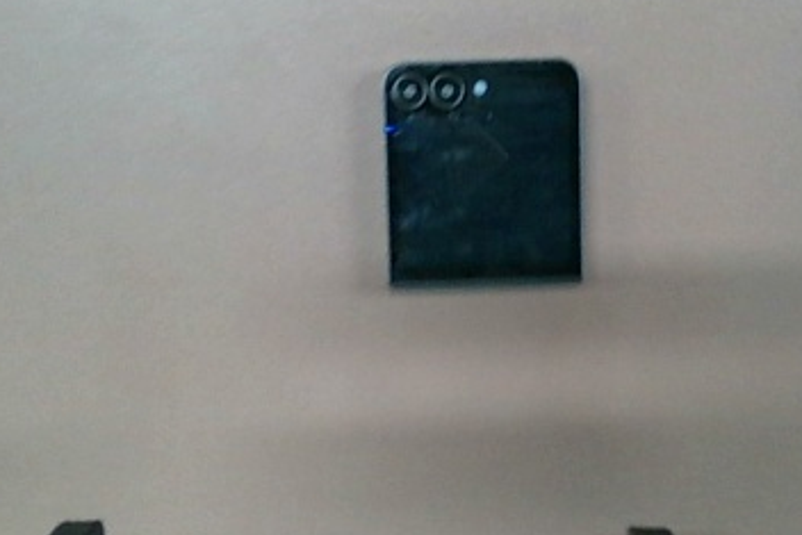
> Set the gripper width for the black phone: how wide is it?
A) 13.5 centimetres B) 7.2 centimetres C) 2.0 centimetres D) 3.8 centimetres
B
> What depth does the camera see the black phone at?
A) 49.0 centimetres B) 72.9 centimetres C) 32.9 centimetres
C
